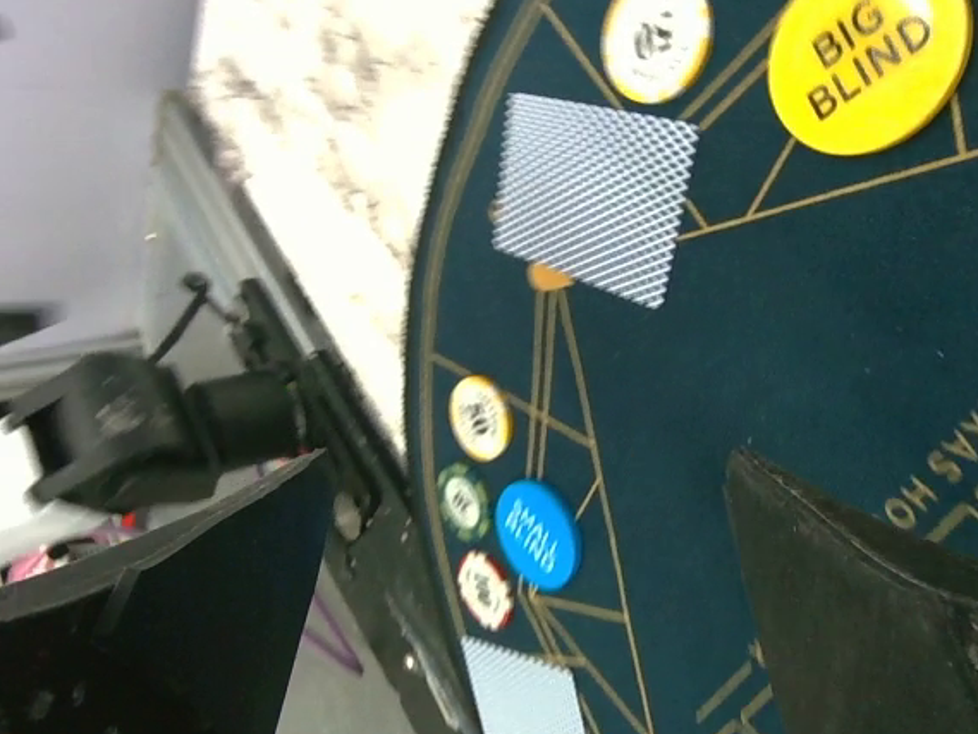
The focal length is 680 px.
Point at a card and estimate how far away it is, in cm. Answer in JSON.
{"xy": [595, 196], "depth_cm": 25.0}
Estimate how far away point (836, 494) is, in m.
0.207
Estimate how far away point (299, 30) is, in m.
0.381
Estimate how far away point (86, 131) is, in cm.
52.9
